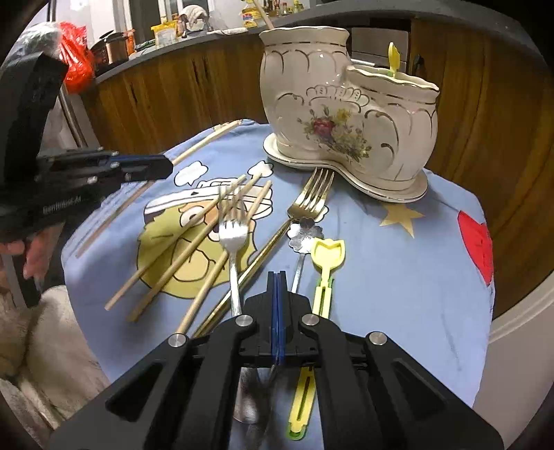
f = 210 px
Point to the silver fork, then give the depth in mm.

(231, 239), 167 millimetres

How far away from the viewer does the yellow shovel-shaped utensil located at (327, 252) sit, in mm? Number only.

152

depth check: the surface at (277, 61) vs the surface at (233, 116), which is farther

surface at (233, 116)

From the viewpoint of this shot, is the surface at (277, 408) under 40 millimetres away?

nope

Find a gold fork. Give the pixel, then the depth in mm.

(308, 204), 192 millimetres

